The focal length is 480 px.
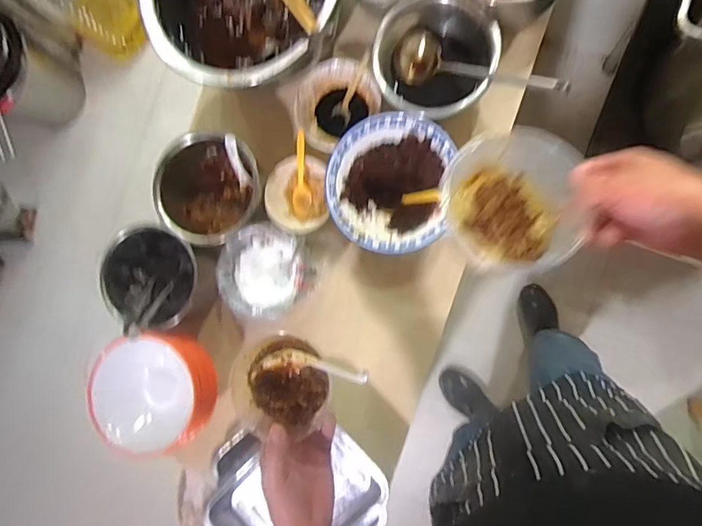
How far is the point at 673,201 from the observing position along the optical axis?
0.356m

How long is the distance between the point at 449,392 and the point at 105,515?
0.926 metres

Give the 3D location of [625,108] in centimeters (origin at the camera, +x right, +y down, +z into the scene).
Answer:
(58.9, -33.1, 99.7)

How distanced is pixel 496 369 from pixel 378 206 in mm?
865

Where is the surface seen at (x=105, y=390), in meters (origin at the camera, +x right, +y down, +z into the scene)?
(-0.351, 0.183, 0.701)

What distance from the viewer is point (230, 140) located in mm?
701

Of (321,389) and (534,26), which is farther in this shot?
(534,26)

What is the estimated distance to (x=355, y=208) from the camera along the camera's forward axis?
0.716 m

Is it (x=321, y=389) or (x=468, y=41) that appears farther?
(x=468, y=41)

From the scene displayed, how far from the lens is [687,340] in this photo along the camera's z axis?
49.93 inches

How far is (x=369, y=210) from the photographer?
72.7 centimetres

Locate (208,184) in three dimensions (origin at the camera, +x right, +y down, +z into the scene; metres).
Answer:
(-0.233, -0.129, 0.794)

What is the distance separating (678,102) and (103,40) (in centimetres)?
161.2

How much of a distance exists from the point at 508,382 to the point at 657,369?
414 millimetres

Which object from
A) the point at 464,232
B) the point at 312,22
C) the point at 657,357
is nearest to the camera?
the point at 464,232

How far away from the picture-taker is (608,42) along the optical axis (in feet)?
4.421

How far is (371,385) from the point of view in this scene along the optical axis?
72.6 cm

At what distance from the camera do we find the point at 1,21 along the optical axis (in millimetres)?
1433

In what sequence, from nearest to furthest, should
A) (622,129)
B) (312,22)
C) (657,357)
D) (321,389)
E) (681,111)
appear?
(321,389) → (312,22) → (681,111) → (622,129) → (657,357)

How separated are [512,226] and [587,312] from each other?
103.7 centimetres

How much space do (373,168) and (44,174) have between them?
4.322 ft

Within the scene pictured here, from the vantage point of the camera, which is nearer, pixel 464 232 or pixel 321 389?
pixel 464 232

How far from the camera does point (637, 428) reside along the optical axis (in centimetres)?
56.5
